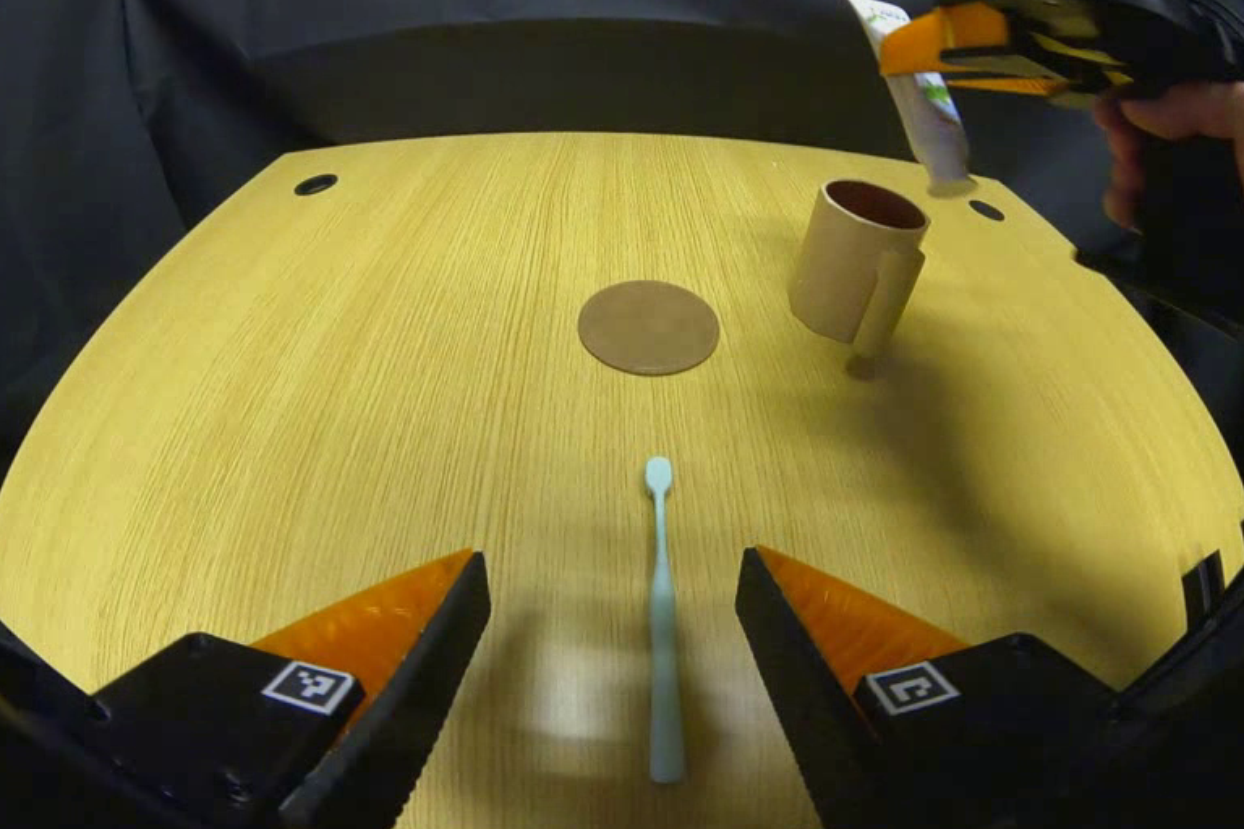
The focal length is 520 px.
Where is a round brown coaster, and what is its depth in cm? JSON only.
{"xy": [648, 327], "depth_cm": 32.8}
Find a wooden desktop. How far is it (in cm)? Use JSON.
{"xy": [321, 410], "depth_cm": 26.7}
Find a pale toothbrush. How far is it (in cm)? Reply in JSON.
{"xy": [661, 620], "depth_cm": 19.2}
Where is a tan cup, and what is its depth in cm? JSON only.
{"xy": [859, 259], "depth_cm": 28.0}
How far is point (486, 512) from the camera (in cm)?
23.0
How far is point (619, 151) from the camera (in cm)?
55.9
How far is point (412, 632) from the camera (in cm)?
9.6
